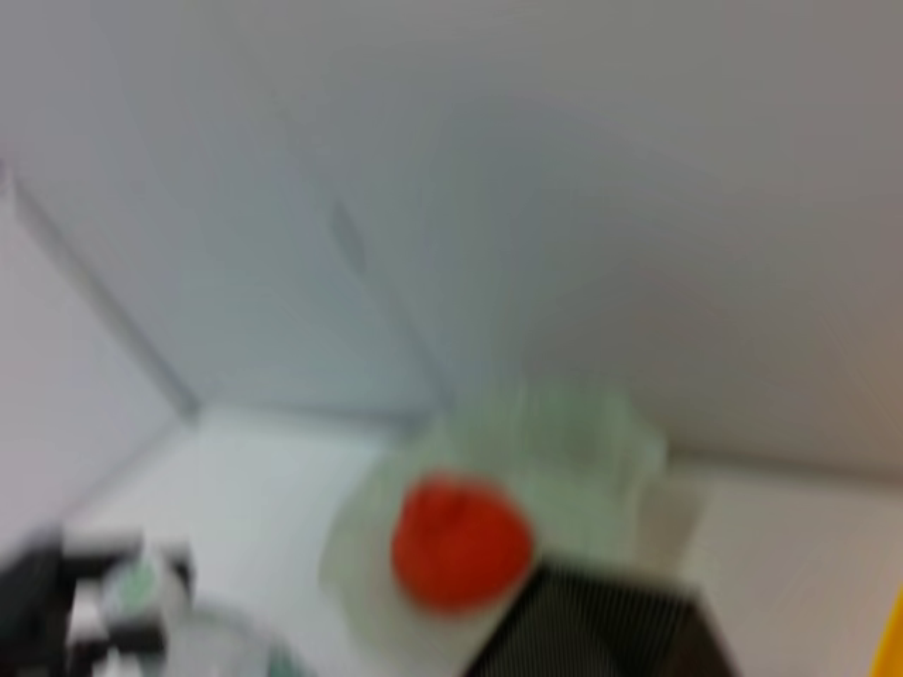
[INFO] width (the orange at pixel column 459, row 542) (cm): 8.1
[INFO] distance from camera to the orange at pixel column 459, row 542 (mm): 472
